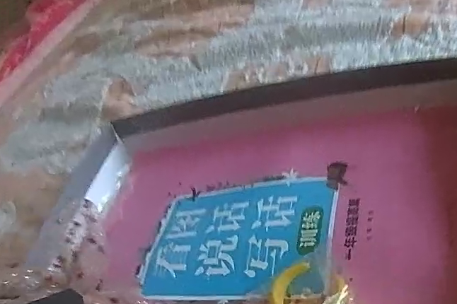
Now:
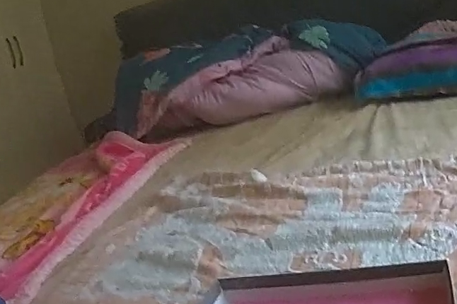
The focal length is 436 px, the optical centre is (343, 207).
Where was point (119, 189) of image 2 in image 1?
[41, 44]
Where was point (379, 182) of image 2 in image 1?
out of view
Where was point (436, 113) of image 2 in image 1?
out of view
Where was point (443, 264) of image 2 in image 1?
out of view
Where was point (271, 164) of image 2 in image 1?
out of view
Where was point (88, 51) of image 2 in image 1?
out of view
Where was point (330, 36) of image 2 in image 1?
out of view
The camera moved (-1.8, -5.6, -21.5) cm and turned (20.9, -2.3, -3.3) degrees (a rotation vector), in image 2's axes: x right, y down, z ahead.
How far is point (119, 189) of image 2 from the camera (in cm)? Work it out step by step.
Match in image 1: (41, 44)
Lens distortion: too large to triangulate
Depth ≈ 104.9 cm
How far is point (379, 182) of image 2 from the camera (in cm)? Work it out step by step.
Match in image 1: out of view, so can't triangulate
Depth ≈ 81.4 cm
